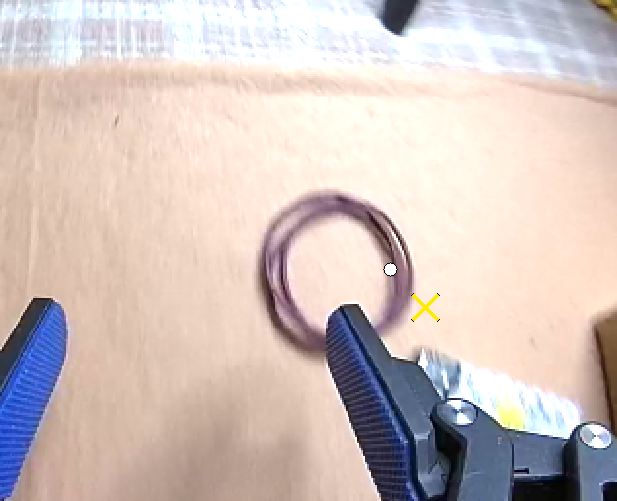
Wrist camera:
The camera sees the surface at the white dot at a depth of 7 in.
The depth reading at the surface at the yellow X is 7 in.
